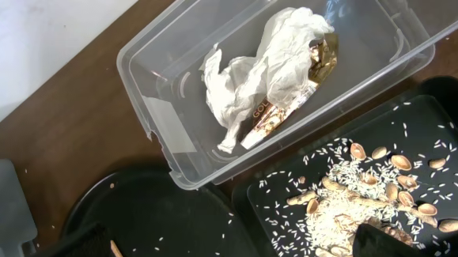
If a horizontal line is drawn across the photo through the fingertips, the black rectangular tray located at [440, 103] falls above it.
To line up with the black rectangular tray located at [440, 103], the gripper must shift right.
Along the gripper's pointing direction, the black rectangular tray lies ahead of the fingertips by 205 millimetres.
